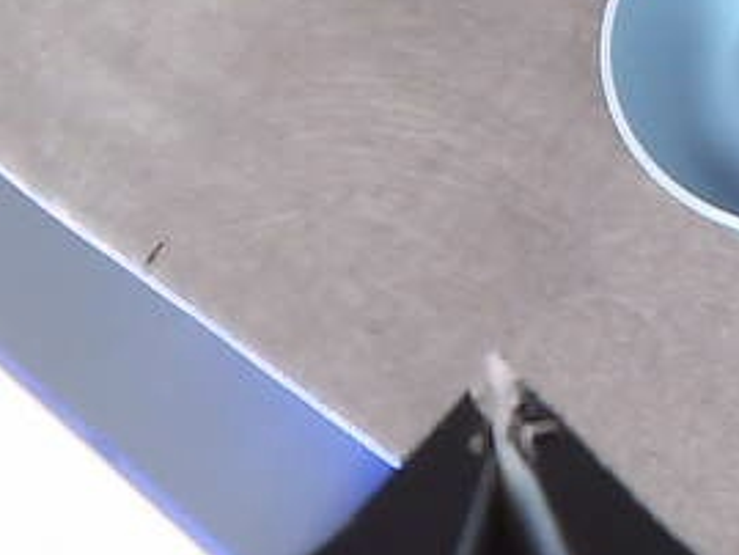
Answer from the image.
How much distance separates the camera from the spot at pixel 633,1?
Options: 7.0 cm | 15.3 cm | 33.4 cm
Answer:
33.4 cm
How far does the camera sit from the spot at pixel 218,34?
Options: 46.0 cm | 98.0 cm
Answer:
46.0 cm
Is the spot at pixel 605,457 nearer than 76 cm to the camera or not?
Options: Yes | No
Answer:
Yes
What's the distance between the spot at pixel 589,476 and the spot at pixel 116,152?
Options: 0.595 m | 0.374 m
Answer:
0.374 m
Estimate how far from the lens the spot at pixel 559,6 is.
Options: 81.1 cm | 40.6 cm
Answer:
40.6 cm
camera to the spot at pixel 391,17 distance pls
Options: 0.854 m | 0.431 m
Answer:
0.431 m
